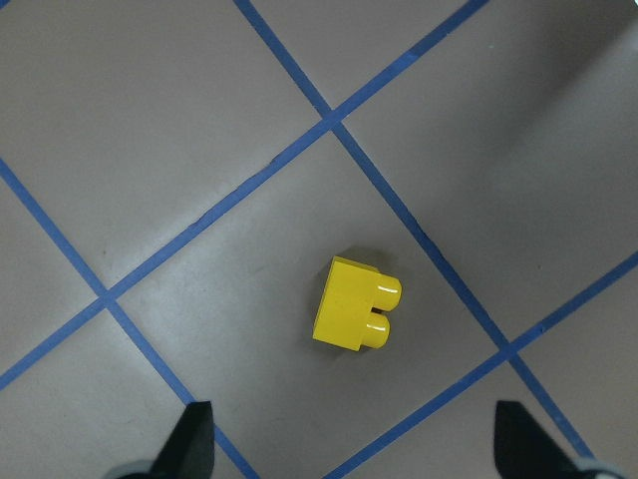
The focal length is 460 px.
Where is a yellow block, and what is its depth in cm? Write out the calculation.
Pixel: (346, 323)
Endpoints: (346, 347), (370, 266)
Span in pixels = √((370 − 346)² + (347 − 266)²) = 84 px
Physical span ≈ 6.5 cm
Distance from the camera = focal length × physical span ÷ span in pixels = 460 × 6.5 ÷ 84 = 35.6 cm
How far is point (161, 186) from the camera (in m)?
0.38
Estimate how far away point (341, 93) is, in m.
0.36
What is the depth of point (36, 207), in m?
0.38
